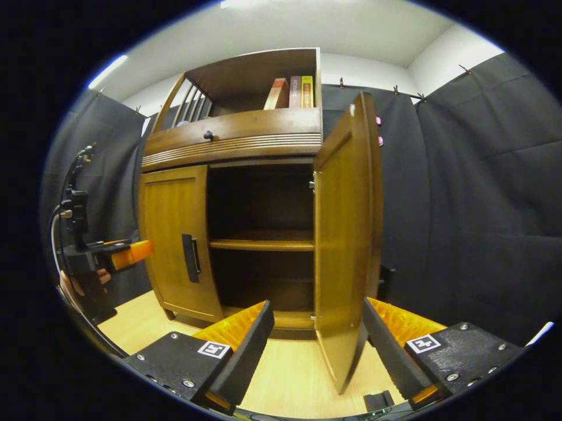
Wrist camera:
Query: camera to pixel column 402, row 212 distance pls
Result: 84.4cm
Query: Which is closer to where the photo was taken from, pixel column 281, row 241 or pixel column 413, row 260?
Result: pixel column 281, row 241
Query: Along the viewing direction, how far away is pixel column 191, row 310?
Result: 50.6cm
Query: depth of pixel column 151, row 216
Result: 49.0cm
